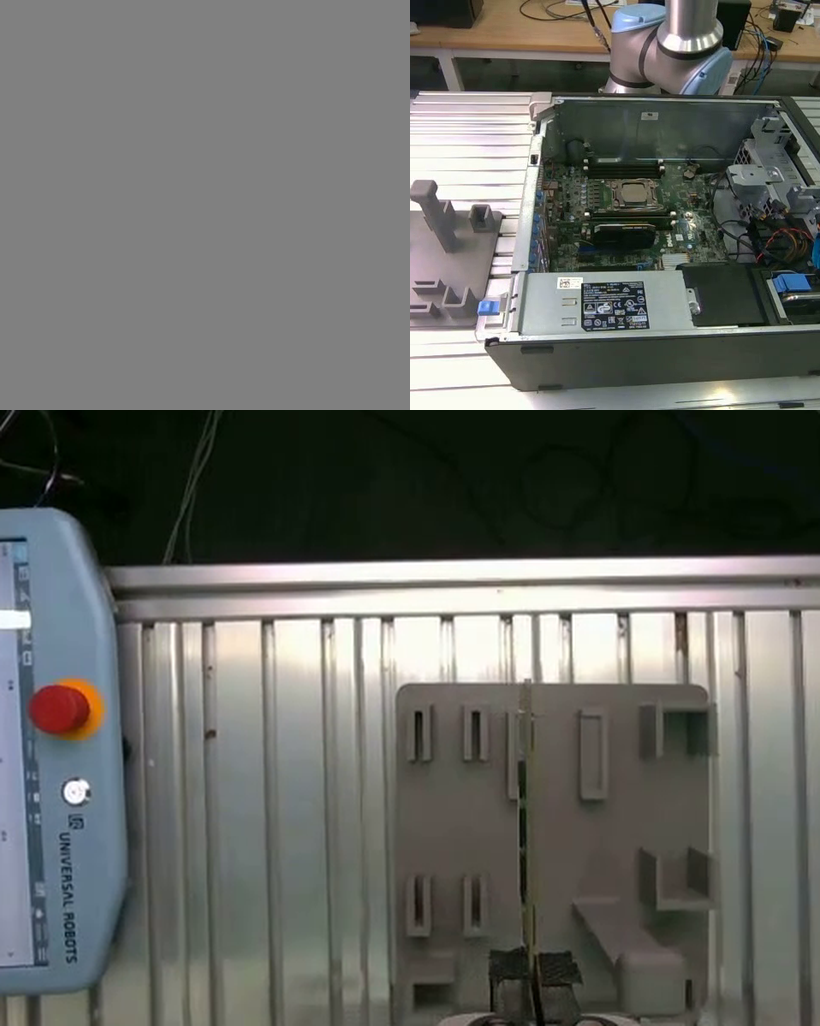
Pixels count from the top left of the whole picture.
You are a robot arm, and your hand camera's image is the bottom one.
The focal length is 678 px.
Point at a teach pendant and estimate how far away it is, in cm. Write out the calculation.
Location: (13, 748)
Edges: (35, 507), (35, 994)
Size in the image = 994 - 507 = 487 px
Actual size: about 29.5 cm
Distance = focal length * actual size / size in the image = 678 * 29.5 / 487 = 41.1 cm
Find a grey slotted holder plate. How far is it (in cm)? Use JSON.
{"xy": [611, 817], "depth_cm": 44.8}
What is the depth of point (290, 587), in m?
0.45
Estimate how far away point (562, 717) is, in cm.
44.7
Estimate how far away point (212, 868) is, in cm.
44.9
